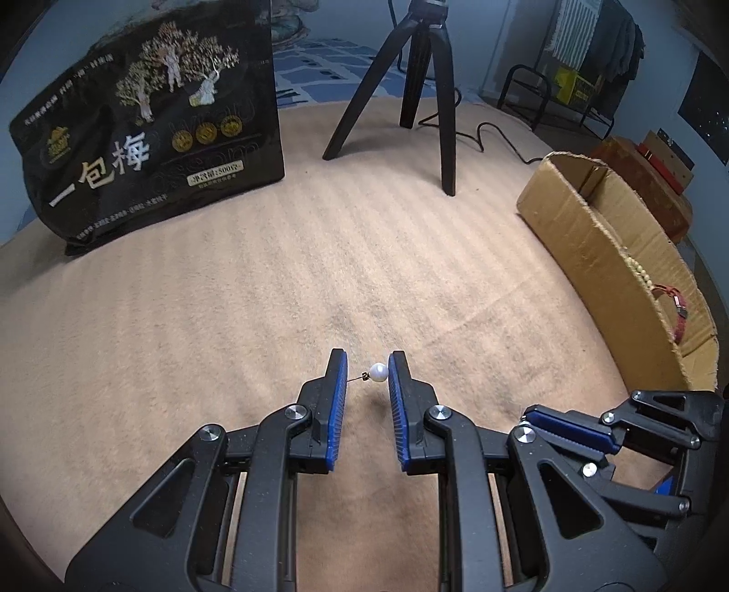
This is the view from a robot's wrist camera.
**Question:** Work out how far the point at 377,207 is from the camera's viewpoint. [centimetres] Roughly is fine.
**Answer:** about 21 centimetres

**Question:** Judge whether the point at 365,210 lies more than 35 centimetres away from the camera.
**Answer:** no

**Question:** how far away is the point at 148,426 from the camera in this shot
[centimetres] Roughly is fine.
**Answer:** about 10 centimetres

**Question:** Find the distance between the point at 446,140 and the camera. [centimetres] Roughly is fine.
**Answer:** about 21 centimetres

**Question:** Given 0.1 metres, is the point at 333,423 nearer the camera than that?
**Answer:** yes

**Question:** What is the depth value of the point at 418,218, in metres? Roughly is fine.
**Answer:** about 0.21 metres

